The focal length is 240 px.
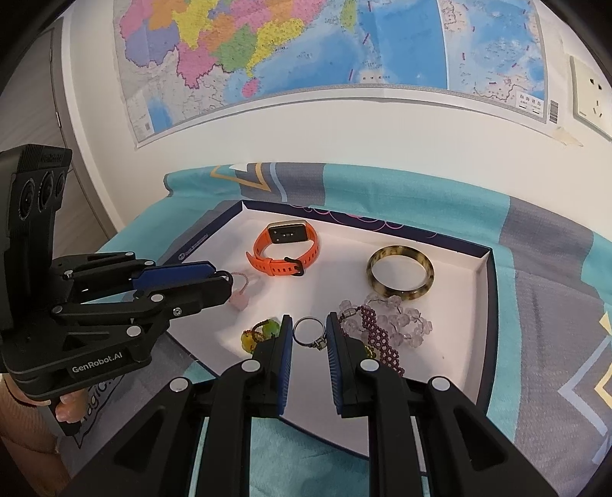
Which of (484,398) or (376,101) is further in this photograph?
(376,101)

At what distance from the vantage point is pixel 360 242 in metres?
0.233

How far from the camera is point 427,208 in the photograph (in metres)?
0.259

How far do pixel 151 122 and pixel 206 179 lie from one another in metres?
0.270

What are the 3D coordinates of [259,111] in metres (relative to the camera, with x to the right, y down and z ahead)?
(-0.075, -0.236, 0.301)

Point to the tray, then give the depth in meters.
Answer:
(337, 264), 0.219 meters

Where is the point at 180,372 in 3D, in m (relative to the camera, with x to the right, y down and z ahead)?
(-0.105, 0.090, 0.158)

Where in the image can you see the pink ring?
(245, 294)

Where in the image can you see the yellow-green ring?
(260, 333)

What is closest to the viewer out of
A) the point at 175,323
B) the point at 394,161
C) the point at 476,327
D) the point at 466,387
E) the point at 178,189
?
the point at 466,387

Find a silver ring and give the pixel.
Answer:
(306, 331)

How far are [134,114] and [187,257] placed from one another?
1.885ft

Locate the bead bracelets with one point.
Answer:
(386,329)

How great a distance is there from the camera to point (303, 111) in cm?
27.4

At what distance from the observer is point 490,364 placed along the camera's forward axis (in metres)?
0.101

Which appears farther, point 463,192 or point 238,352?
point 463,192

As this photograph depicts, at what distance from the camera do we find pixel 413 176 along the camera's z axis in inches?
10.07

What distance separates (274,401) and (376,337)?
0.325ft

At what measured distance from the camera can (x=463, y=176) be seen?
0.228 metres

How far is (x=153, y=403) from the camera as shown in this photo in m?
0.052

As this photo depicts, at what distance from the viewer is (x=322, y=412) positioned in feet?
0.415

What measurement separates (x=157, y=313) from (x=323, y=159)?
294 mm
